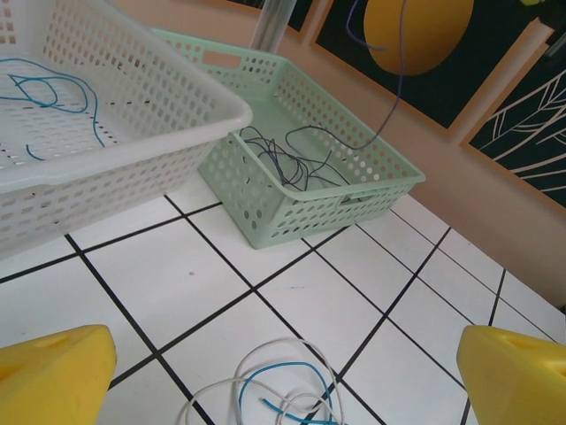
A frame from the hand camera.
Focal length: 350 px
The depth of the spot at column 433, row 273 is 17.6 in.
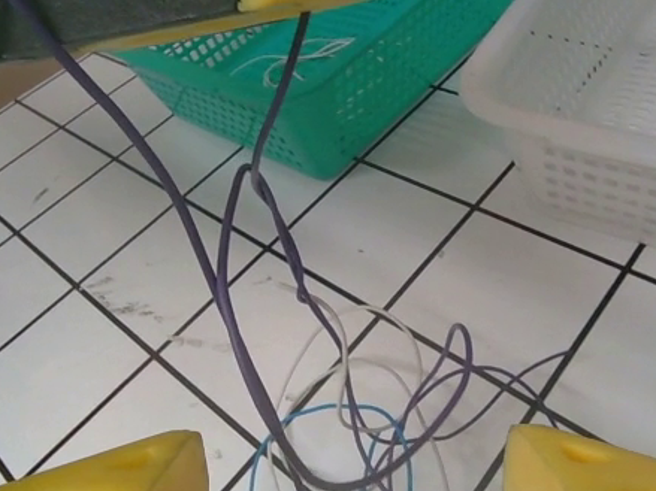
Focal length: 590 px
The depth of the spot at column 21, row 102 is 24.7 in.
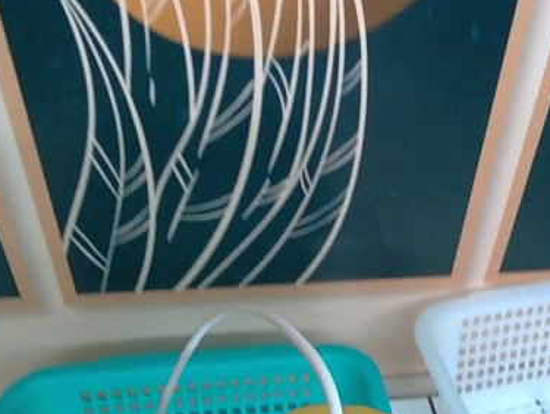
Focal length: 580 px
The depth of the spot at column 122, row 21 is 13.8 in.
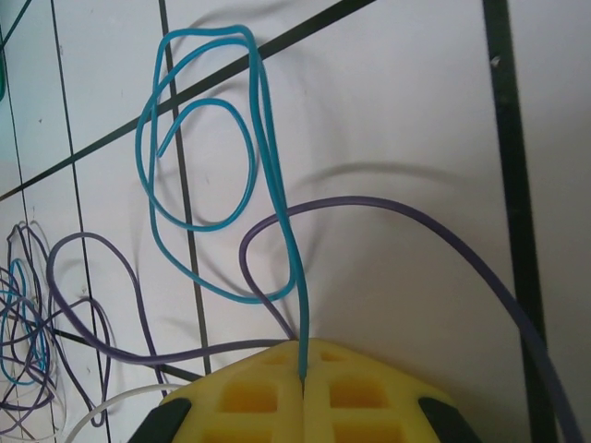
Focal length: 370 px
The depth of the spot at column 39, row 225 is 9.4 in.
